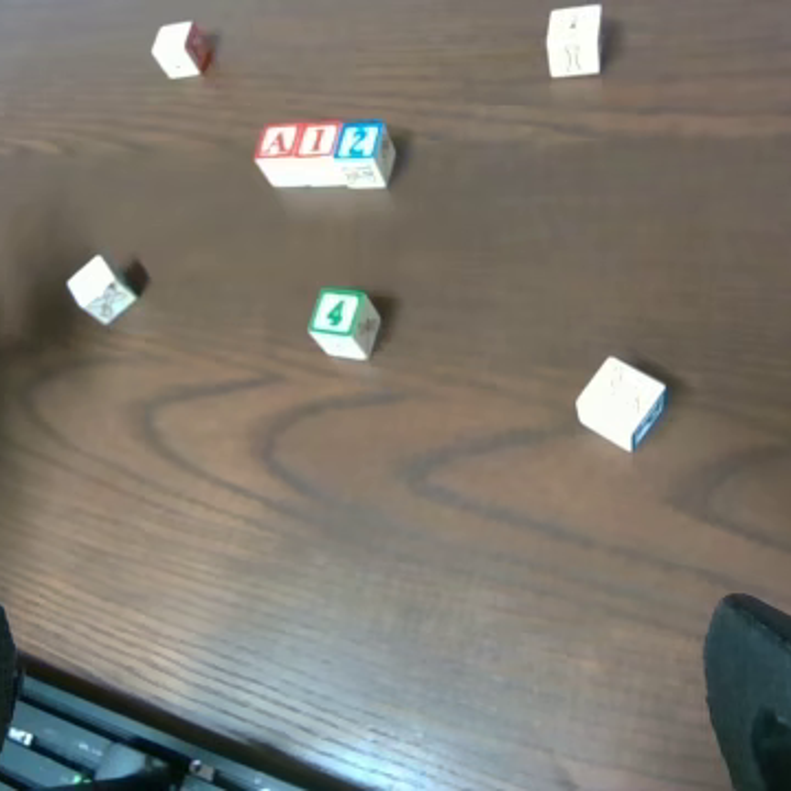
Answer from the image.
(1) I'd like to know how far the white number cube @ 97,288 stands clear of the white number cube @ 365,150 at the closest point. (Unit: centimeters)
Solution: 16.6 centimetres
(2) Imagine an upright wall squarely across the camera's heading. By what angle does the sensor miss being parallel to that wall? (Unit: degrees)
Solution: 62 deg
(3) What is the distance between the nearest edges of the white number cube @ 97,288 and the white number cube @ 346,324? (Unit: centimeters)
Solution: 15.8 centimetres
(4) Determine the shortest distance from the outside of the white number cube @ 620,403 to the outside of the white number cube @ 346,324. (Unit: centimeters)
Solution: 12.8 centimetres
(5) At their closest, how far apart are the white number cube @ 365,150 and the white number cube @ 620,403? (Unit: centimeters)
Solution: 20.0 centimetres
